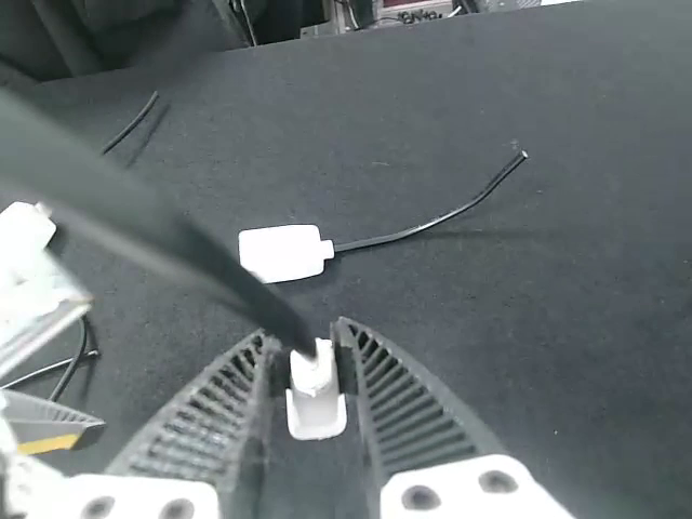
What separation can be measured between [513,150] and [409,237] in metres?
0.094

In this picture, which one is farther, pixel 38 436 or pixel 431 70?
pixel 431 70

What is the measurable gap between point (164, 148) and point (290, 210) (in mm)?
116

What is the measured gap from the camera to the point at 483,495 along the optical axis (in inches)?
2.88

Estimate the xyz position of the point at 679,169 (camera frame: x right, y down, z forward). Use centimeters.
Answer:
(20.5, -5.0, 29.7)

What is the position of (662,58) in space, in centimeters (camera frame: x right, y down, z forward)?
(22.7, -13.6, 34.6)

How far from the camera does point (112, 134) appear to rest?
376 millimetres

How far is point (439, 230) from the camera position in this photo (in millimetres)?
297

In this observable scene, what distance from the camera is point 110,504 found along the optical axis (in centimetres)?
7.2

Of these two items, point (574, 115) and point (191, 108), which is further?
point (191, 108)

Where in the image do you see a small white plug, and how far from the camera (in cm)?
(314, 395), 11.9 cm

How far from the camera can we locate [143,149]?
1.192 ft

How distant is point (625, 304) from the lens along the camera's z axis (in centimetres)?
26.0

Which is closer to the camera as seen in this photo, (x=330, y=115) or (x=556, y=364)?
(x=556, y=364)

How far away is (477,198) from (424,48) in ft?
0.511

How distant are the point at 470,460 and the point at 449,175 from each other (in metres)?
0.255

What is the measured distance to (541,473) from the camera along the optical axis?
8.85 inches

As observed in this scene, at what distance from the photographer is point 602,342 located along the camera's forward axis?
0.251 metres
